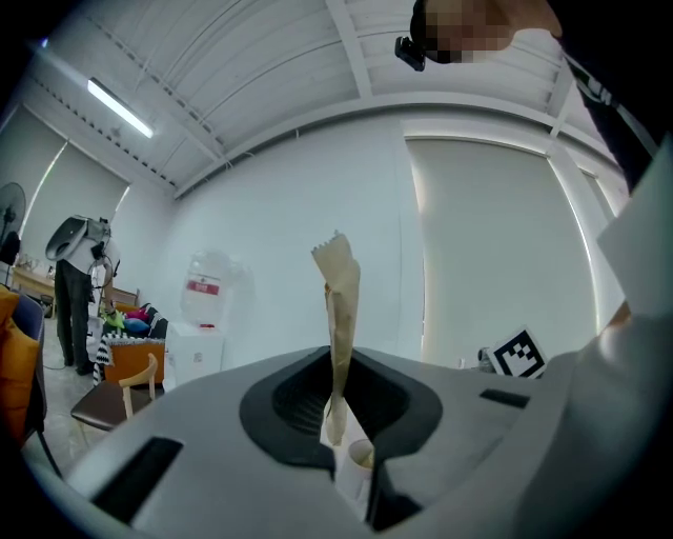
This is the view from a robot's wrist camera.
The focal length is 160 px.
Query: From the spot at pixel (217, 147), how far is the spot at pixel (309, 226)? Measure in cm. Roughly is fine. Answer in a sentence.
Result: That's roughly 213 cm.
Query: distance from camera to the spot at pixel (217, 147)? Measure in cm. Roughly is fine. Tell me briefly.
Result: Close to 154 cm.
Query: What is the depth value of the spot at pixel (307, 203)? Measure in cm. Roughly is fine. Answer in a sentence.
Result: I'd say 99 cm.
